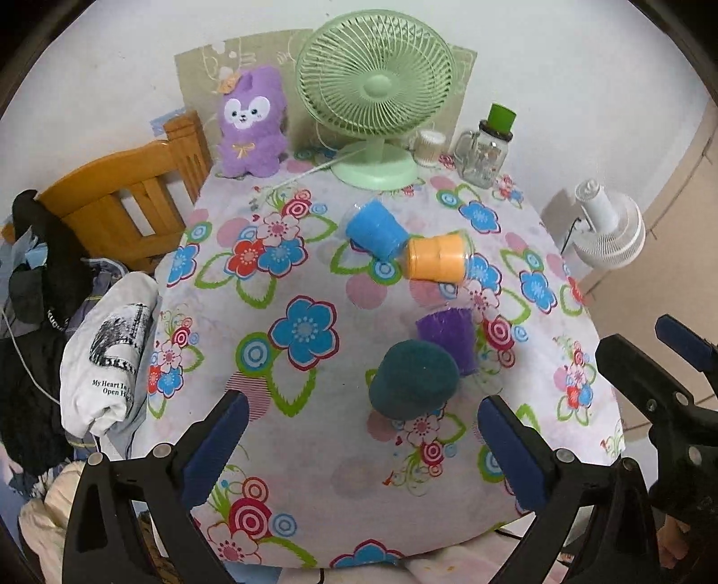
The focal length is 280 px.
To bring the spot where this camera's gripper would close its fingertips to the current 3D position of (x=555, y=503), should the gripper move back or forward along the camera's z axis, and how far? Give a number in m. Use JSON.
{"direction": "back", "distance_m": 0.086}

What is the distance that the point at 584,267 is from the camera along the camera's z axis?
105.6cm

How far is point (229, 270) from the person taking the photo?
366 mm

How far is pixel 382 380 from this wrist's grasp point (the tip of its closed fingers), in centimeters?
9.9

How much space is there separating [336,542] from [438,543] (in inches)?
4.48

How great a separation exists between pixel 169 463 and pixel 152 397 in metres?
0.30

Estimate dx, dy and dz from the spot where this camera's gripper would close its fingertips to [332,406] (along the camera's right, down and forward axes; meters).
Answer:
(-0.032, 0.069, 0.162)

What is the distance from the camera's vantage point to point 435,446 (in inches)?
10.93

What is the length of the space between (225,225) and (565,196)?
3.359 ft

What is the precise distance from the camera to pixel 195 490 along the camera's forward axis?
0.06m

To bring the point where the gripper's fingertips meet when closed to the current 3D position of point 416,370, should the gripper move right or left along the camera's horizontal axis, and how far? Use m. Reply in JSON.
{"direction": "right", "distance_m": 0.042}

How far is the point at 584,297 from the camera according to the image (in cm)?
113.5

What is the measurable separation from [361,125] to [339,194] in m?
0.15

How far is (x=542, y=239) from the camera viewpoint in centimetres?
46.3

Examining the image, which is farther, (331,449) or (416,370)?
(331,449)

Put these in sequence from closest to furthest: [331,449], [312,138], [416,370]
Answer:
1. [416,370]
2. [331,449]
3. [312,138]

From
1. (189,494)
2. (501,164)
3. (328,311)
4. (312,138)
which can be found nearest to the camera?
(189,494)

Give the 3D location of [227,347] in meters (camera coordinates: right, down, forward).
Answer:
(-0.166, 0.043, 0.312)

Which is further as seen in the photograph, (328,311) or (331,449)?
(328,311)

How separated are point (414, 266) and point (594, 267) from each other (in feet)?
2.38

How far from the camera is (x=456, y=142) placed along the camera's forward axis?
553mm

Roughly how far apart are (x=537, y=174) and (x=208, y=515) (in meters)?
1.05

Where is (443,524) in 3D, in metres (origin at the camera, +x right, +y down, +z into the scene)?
(0.092, 0.237, 0.232)

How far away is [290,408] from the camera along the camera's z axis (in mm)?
287

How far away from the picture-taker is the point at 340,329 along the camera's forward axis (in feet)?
1.10

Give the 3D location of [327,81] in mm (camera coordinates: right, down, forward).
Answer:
(-44, -298, 260)

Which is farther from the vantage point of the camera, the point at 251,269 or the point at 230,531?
the point at 251,269
